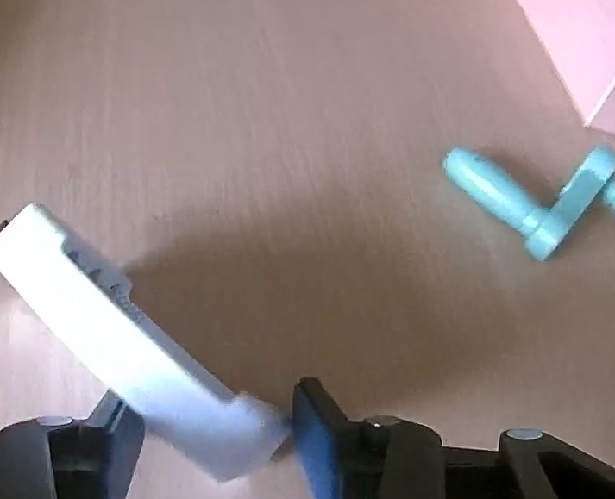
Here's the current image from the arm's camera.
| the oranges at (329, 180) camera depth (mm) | Not in view. |
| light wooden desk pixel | (213, 83) |
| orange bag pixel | Not in frame. |
